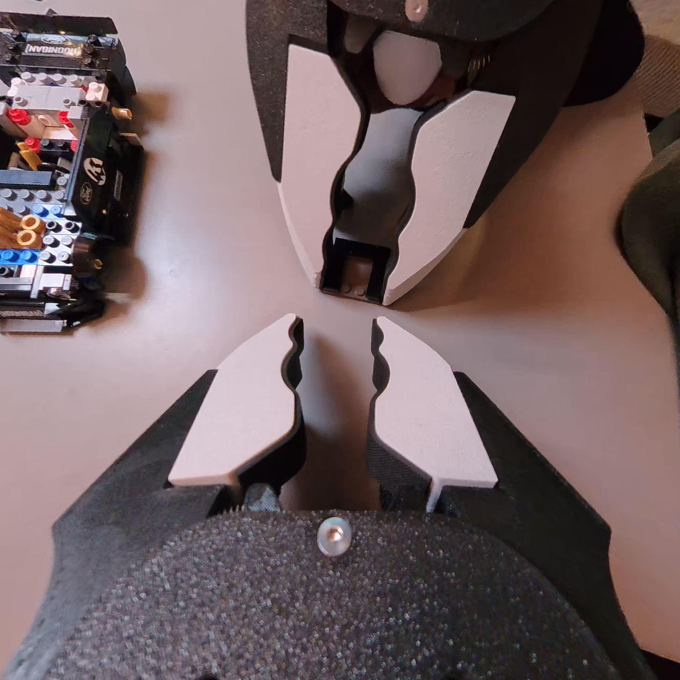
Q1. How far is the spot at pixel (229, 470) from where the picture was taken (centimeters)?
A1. Estimated at 6.3 cm.

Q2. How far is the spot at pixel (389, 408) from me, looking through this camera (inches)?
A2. It's about 3.1 in away.

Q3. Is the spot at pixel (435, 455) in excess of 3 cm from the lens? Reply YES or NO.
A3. YES

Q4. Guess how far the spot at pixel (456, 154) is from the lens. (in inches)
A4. 3.9 in.

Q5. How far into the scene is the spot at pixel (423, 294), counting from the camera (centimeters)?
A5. Somewhere near 16.3 cm.

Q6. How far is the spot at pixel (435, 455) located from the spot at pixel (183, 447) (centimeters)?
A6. That's roughly 5.9 cm.

